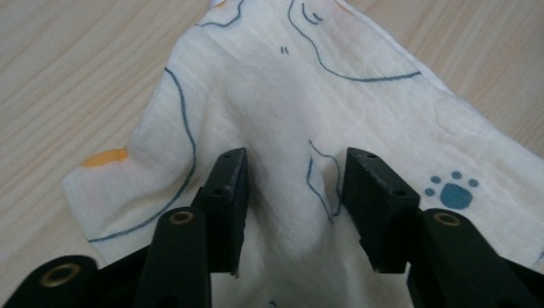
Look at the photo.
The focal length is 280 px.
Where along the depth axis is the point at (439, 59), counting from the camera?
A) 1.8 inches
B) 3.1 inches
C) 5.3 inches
C
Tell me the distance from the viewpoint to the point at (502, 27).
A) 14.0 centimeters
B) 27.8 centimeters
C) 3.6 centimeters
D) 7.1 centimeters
A
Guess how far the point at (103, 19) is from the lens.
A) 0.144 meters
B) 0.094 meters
A
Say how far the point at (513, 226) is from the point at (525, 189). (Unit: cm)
1.4 centimeters
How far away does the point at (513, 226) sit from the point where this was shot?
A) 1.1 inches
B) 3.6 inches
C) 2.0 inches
B
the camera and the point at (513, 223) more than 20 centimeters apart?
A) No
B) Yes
A
